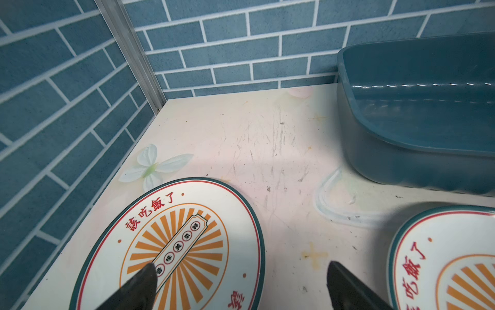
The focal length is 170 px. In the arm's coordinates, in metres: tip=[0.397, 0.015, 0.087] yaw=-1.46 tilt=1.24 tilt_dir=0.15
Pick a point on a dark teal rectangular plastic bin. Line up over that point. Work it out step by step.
Dark teal rectangular plastic bin: at (416, 88)
Where the gripper would land: (249, 297)
Gap right in the picture ≈ 0.295 m
Gap up in the picture ≈ 0.260 m
Picture right, in the arm's axes = (cos(yaw), sin(yaw)) = (cos(-1.46), sin(-1.46)) = (0.111, -0.994)
Picture up, in the arm's axes = (-sin(yaw), cos(yaw)) = (0.994, 0.111)
Move = gap right × picture right + gap up × picture up = 0.295 × (0.111, -0.994) + 0.260 × (0.994, 0.111) = (0.291, -0.264) m
Target = tip + move = (0.397, 0.015) + (0.291, -0.264) = (0.688, -0.249) m
Distance to move = √(0.291² + (-0.264)²) = 0.393 m
Lined up already (within 0.02 m)? 0.393 ≥ 0.02, so no
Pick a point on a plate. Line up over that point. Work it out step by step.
Plate: at (189, 228)
Where the gripper would land: (249, 297)
Gap right in the picture ≈ -0.067 m
Gap up in the picture ≈ 0.066 m
Picture right, in the arm's axes = (cos(yaw), sin(yaw)) = (cos(-1.46), sin(-1.46)) = (0.111, -0.994)
Picture up, in the arm's axes = (-sin(yaw), cos(yaw)) = (0.994, 0.111)
Move = gap right × picture right + gap up × picture up = -0.067 × (0.111, -0.994) + 0.066 × (0.994, 0.111) = (0.058, 0.074) m
Target = tip + move = (0.397, 0.015) + (0.058, 0.074) = (0.455, 0.089) m
Distance to move = √(0.058² + 0.074²) = 0.094 m
Lined up already (within 0.02 m)? 0.094 ≥ 0.02, so no
